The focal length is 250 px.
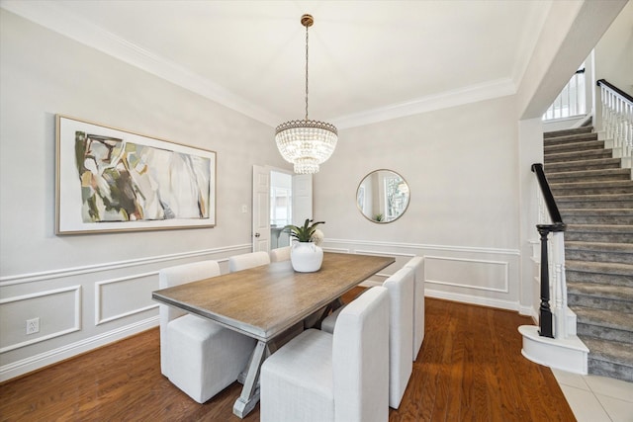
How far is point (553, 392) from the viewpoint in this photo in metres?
1.69

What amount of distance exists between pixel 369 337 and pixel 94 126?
9.32ft

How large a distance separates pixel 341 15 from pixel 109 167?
2.51m

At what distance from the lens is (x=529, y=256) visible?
291 centimetres

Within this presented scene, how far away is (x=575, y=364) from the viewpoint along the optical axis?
6.27 feet

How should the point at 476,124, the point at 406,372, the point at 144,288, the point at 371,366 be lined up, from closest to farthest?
the point at 371,366, the point at 406,372, the point at 144,288, the point at 476,124

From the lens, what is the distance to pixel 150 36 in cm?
235

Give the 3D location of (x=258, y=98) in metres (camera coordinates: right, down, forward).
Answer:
(-0.84, -1.65, 3.61)

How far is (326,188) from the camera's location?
182 inches

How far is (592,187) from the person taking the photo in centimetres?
321

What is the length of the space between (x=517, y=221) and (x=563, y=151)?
2.10 metres

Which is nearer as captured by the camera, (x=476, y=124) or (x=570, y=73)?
(x=570, y=73)

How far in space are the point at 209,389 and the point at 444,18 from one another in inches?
133

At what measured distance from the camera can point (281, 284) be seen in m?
1.79

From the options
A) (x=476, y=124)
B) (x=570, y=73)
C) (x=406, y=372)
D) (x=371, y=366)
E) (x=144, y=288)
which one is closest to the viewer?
(x=371, y=366)

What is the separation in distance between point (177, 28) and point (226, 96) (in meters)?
1.17

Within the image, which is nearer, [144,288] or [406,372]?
[406,372]

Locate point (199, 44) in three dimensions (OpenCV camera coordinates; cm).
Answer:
(-117, -166, 248)

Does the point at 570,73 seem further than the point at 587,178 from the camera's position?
No

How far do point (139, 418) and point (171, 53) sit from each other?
316 cm

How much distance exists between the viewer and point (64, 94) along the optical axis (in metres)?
2.11

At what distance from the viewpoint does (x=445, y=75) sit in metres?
3.02

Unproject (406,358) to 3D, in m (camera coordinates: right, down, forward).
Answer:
(0.60, 0.99, 1.67)
